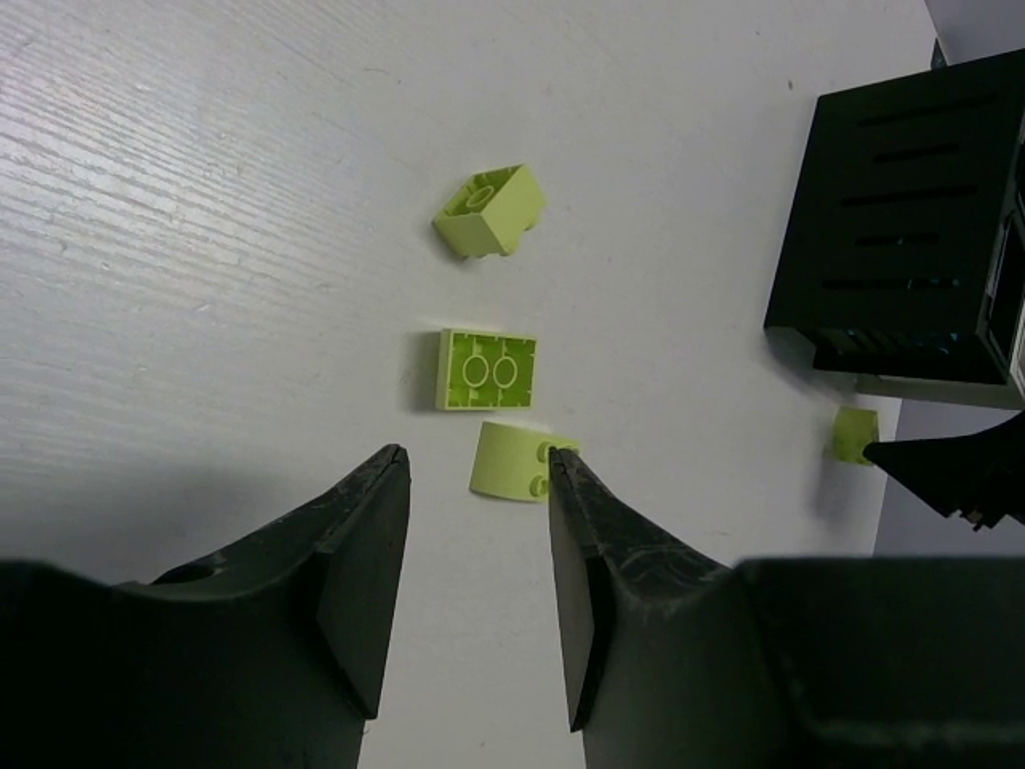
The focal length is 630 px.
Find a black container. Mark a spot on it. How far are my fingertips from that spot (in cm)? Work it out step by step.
Where the fingertips would meet: pixel (478, 461), depth ≈ 14.9 cm
Black container: pixel (902, 268), depth ≈ 40.4 cm
Forward = object depth − fingertip depth = 40.4 − 14.9 = 25.5 cm
Right of the fingertips ≈ 26.6 cm
Down from the fingertips ≈ -9.6 cm
Total distance = √(forward² + right² + down²) = √(25.5² + 26.6² + (-9.6)²) = 38.1 cm
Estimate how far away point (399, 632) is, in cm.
27.0
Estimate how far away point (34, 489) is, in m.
0.18
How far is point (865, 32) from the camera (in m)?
0.53
